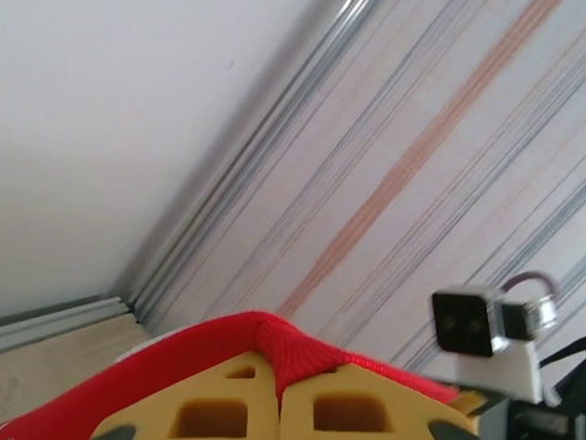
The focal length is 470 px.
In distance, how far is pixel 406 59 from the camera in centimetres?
79.9

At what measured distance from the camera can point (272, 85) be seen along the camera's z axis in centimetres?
89.5

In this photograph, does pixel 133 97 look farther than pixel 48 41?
Yes

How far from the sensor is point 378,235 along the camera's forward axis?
0.830m

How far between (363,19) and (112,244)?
633 millimetres

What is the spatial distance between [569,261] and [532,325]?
19.62 inches

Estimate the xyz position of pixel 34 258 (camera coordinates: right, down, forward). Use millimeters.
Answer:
(-427, 63, 760)

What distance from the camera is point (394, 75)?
0.807m

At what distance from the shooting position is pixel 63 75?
55.7 centimetres

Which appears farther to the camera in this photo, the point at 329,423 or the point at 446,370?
the point at 446,370

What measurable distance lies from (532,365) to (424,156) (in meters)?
0.535

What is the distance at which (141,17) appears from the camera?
0.585 meters

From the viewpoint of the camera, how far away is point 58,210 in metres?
0.725

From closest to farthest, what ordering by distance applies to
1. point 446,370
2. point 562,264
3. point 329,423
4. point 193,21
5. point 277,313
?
1. point 329,423
2. point 193,21
3. point 562,264
4. point 446,370
5. point 277,313

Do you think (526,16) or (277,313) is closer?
(526,16)

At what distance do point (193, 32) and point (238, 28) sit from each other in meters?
0.094

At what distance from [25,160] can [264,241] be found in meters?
0.445

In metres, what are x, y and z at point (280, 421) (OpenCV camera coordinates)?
(-0.002, 0.027, 0.066)

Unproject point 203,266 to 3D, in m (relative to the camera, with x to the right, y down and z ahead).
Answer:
(-0.183, 0.094, 0.965)

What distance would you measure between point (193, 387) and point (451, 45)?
81.3 cm

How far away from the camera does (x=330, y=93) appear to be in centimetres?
85.0

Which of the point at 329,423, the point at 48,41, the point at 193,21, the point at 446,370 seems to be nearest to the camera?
the point at 329,423

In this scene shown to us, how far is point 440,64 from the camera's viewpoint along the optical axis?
78.0 cm
